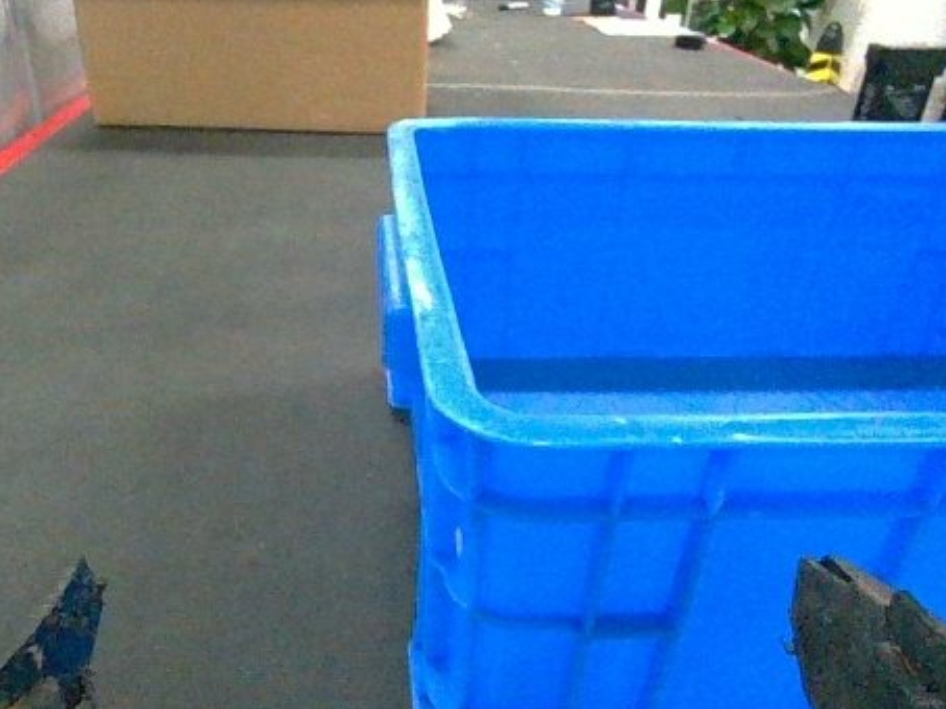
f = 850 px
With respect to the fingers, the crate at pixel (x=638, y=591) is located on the right.
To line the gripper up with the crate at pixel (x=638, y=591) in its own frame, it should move 0.07 m to the right and 0.11 m down.
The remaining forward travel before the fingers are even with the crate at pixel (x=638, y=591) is 0.12 m.
